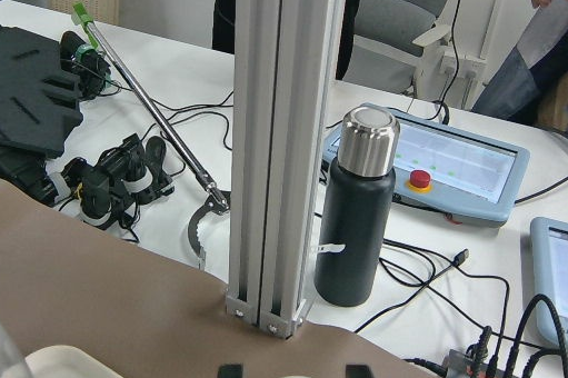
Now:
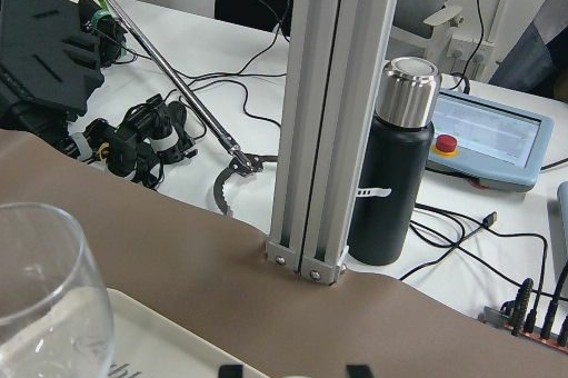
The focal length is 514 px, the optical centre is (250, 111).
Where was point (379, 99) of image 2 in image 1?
[339, 150]
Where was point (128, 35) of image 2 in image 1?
[111, 68]
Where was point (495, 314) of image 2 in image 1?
[459, 357]
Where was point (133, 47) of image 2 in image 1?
[117, 79]
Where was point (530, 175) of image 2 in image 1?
[503, 210]
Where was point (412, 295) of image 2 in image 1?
[368, 349]
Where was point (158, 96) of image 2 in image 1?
[133, 136]
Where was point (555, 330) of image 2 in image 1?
[517, 374]
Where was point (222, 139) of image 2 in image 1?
[199, 176]
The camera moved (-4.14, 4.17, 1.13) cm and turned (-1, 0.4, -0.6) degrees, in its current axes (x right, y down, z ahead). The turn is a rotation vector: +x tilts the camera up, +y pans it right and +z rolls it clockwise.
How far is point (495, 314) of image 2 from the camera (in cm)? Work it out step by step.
In image 1: (459, 357)
Lens distortion: small
Corrected for the turn = (459, 357) rotated by (1, -0.4, 0.6) degrees = (451, 348)
Disparity in x = 451 - 495 = -44 px
Pixels from centre = 451 - 250 = 201 px
Depth = (focal length * move right - pixels from centre * move ahead) / disparity = (514 * (-4.14) - 201 * 1.13) / (-44) = (-2127.96 - 227.13) / (-44) = -2355.09 / (-44) = 53.5 cm
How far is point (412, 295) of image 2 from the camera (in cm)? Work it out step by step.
In image 1: (368, 349)
Lens distortion: small
Corrected for the turn = (368, 349) rotated by (1, -0.4, 0.6) degrees = (361, 339)
Disparity in x = 361 - 412 = -51 px
Pixels from centre = 361 - 250 = 111 px
Depth = (focal length * move right - pixels from centre * move ahead) / disparity = (514 * (-4.14) - 111 * 1.13) / (-51) = (-2127.96 - 125.43) / (-51) = -2253.39 / (-51) = 44.2 cm
